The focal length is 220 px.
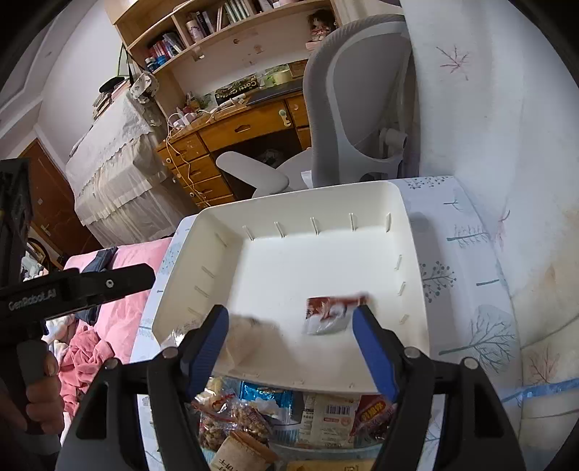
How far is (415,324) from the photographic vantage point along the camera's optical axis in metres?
0.183

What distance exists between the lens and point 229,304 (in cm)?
33.3

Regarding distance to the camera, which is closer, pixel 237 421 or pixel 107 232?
pixel 237 421

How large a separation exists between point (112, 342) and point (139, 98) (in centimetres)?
137.0

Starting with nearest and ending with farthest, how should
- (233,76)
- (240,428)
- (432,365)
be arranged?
(432,365) < (240,428) < (233,76)

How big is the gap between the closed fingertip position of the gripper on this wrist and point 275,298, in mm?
193

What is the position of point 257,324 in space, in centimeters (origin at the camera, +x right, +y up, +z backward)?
(-4.6, -10.6, -29.9)

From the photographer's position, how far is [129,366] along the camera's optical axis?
0.207ft

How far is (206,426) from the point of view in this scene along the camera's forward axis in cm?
19.3

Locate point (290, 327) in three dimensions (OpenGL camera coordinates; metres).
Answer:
(0.000, -0.104, -0.283)

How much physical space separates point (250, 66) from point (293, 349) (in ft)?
5.160

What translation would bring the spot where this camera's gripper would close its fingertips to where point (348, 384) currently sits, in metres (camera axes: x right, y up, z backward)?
(0.066, -0.119, -0.087)

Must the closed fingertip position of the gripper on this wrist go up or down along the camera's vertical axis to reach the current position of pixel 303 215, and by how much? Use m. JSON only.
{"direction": "up", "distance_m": 0.089}

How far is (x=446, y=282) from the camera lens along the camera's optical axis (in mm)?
246

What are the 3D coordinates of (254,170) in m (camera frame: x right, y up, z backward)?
(-0.083, 0.185, -0.490)

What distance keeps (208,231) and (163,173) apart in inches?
48.09

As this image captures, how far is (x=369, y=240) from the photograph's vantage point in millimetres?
323

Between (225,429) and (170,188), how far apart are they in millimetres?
1479

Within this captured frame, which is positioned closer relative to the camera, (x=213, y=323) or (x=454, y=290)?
(x=213, y=323)

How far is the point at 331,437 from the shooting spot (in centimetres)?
17.2

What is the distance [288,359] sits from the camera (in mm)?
257

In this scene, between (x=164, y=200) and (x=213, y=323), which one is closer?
(x=213, y=323)

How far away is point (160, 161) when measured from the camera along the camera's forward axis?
120.4cm

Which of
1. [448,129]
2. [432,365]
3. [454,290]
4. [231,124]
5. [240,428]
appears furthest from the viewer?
[231,124]

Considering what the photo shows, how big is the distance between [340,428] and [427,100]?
48.6cm

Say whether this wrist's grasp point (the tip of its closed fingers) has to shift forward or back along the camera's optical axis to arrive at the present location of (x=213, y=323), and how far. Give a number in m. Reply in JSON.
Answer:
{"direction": "back", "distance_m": 0.033}

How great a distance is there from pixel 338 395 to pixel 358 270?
0.171 metres
